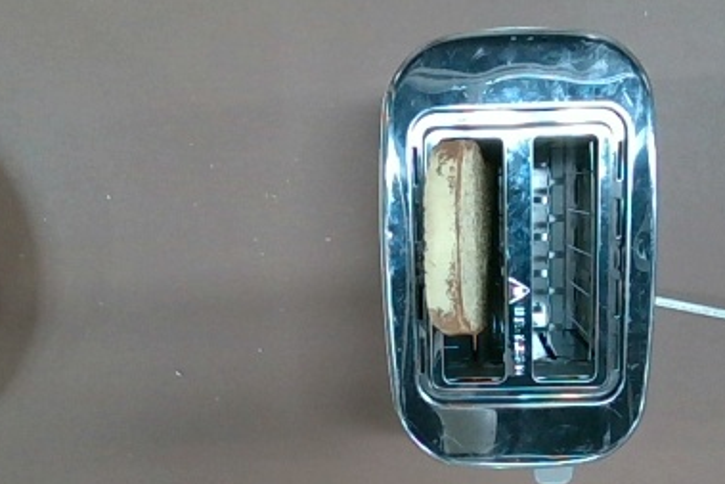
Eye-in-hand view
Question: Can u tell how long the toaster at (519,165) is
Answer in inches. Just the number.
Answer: 9.7

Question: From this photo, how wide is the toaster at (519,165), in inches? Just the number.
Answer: 6.0

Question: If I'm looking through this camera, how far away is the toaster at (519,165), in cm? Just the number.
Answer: 40.9

